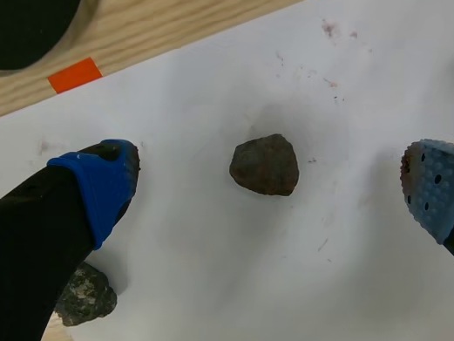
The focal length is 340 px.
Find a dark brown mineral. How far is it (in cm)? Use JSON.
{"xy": [263, 167], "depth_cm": 11.7}
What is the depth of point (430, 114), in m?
0.131
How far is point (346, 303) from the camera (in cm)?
16.5
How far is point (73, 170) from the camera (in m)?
0.085
